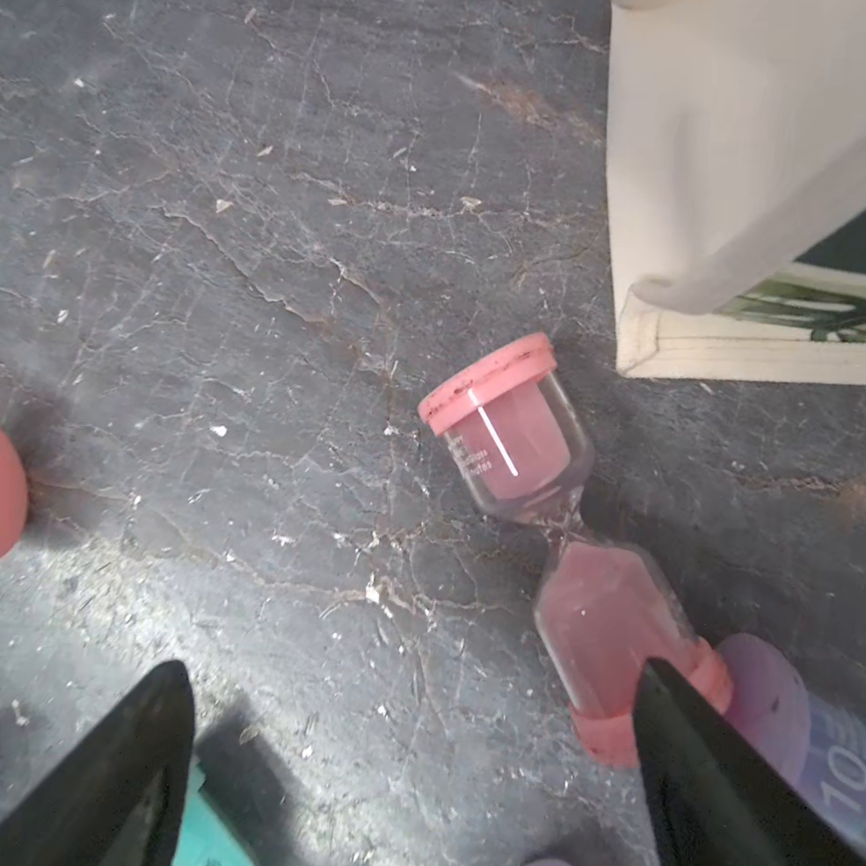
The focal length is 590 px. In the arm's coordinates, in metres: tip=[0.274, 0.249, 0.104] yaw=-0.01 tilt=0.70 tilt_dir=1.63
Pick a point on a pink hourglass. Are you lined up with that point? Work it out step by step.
Pink hourglass: pixel (503, 419)
Going straight down, the gripper lands at: (439, 621)
Error right in the picture ~ 0.018 m
Error up in the picture ~ 0.053 m
Picture right, in the arm's axes = (cos(yaw), sin(yaw)) = (cos(-0.01), sin(-0.01)) = (1.000, -0.010)
Picture up, in the arm's axes = (-sin(yaw), cos(yaw)) = (0.010, 1.000)
Move = error right * picture right + error up * picture up = 0.018 * (1.000, -0.010) + 0.053 * (0.010, 1.000) = (0.019, 0.053) m
Target = tip + move = (0.274, 0.249) + (0.019, 0.053) = (0.293, 0.302) m
Distance to move = sqrt(0.019**2 + 0.053**2) = 0.056 m
Lined up (within 0.02 m)? 0.056 >= 0.02, so no
